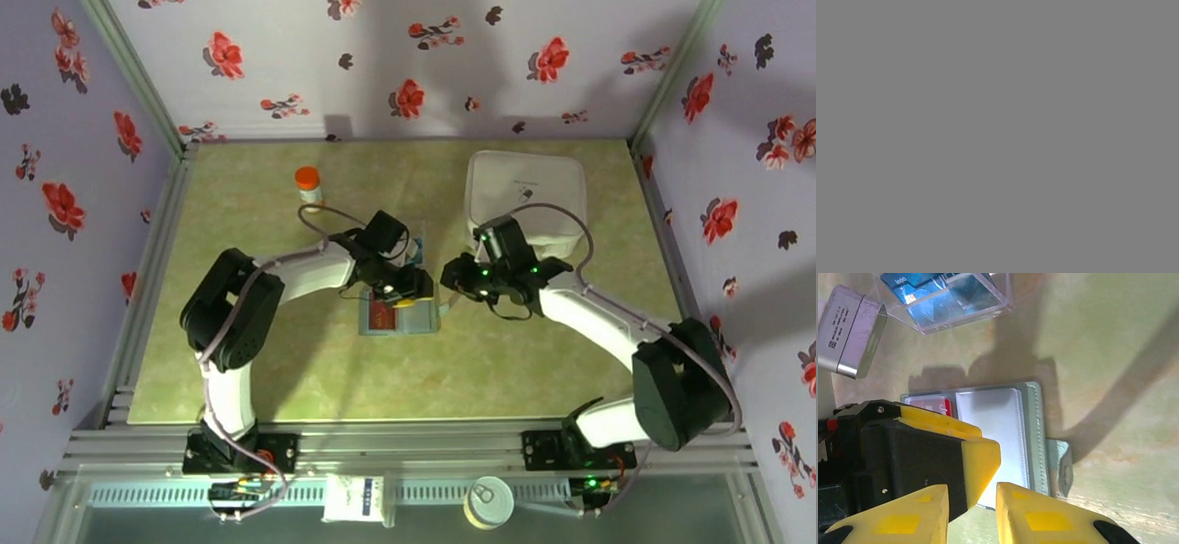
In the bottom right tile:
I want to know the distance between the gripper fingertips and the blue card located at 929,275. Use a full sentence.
From the end effector fingertips to the blue card located at 929,275 it is 16.3 centimetres.
